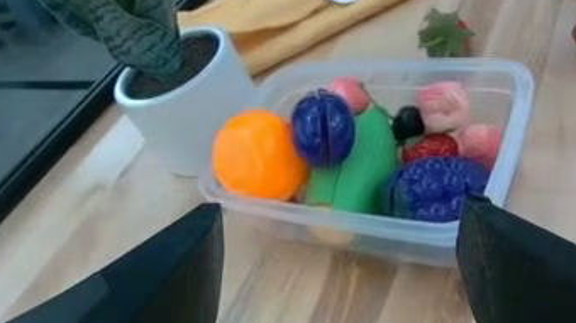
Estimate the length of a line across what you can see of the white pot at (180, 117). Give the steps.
True size: about 8.8 cm
Edges: (142, 134), (245, 69)
Size in the image = sqrt((245 - 142)^2 + (134 - 69)^2) = 122 px
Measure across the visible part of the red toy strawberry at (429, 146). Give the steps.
True size: about 2.9 cm
Edges: (402, 150), (456, 143)
Size in the image = sqrt((456 - 402)^2 + (150 - 143)^2) = 54 px
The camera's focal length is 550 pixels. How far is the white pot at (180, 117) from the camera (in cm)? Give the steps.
Distance from the camera = focal length * true size / size in the image = 550 * 8.8 / 122 = 39.7 cm
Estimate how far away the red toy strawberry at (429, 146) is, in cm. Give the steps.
Distance from the camera = focal length * true size / size in the image = 550 * 2.9 / 54 = 29.5 cm
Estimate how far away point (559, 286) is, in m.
0.071
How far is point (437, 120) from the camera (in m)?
0.302
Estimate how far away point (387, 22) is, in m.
0.475
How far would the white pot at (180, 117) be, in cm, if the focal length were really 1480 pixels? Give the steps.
Distance from the camera = focal length * true size / size in the image = 1480 * 8.8 / 122 = 106.8 cm
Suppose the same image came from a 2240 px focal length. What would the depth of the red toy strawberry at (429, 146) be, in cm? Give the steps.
Distance from the camera = focal length * true size / size in the image = 2240 * 2.9 / 54 = 120.3 cm
